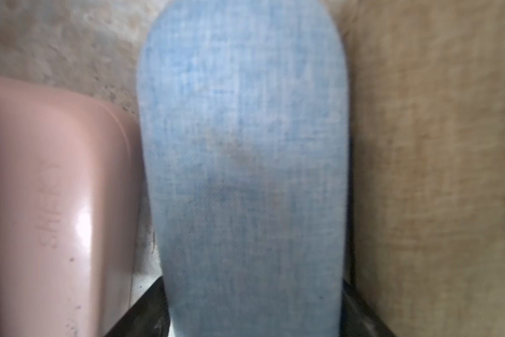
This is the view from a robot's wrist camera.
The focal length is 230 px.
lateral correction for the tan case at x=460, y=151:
right by 6 cm
